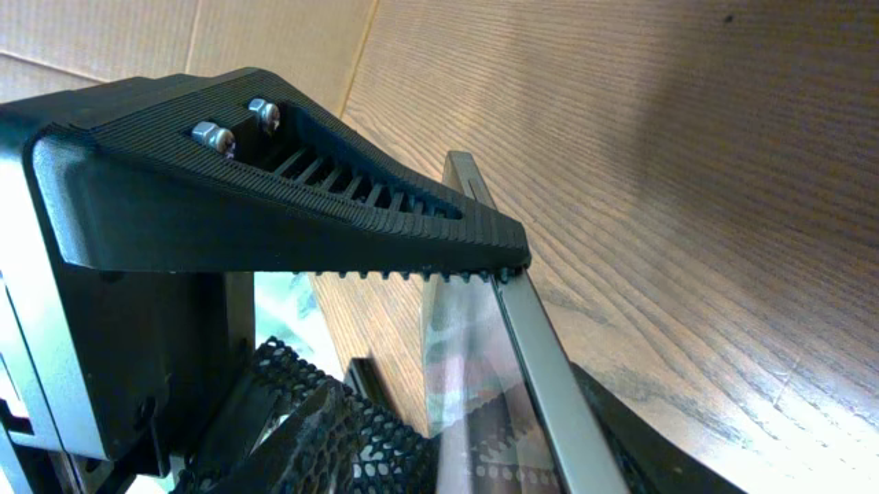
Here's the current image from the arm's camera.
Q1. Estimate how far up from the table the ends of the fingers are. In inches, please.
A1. about 6.0 inches

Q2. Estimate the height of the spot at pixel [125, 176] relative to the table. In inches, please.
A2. about 8.3 inches

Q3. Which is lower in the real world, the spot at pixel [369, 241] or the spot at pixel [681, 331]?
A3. the spot at pixel [681, 331]

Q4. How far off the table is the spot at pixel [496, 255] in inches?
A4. about 6.0 inches

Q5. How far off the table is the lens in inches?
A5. about 8.1 inches

